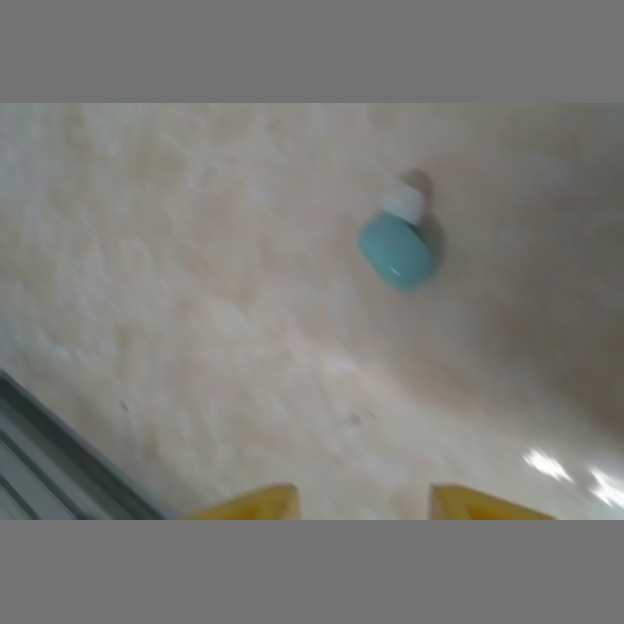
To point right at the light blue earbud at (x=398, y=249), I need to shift 0.009 m right and 0.021 m up.
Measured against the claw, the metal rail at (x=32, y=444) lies left.
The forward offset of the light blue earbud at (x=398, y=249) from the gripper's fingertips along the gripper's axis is 0.066 m.
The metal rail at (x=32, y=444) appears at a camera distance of 0.319 m.
